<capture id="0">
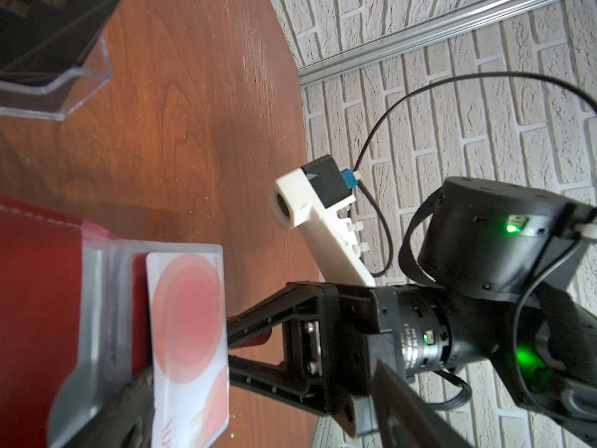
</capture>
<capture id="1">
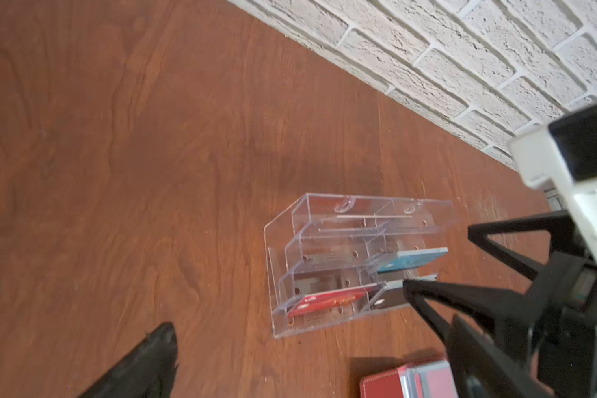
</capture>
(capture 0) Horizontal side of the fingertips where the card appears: left
